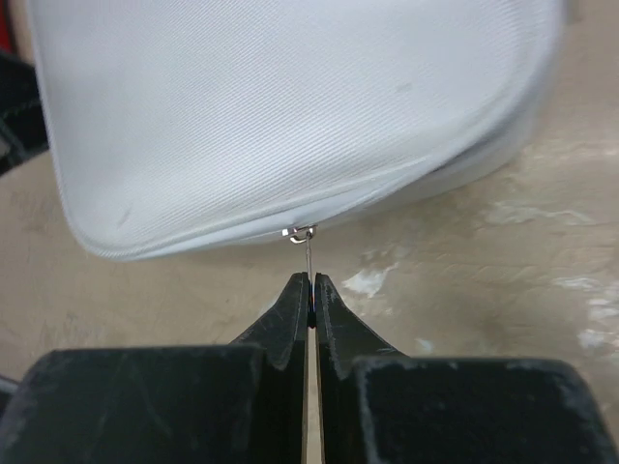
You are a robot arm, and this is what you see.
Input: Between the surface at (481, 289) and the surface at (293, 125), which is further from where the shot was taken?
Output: The surface at (481, 289)
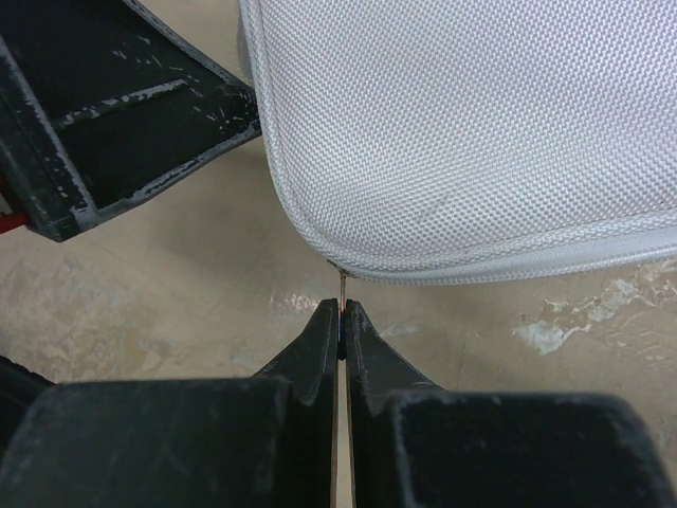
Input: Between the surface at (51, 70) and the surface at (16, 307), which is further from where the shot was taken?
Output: The surface at (16, 307)
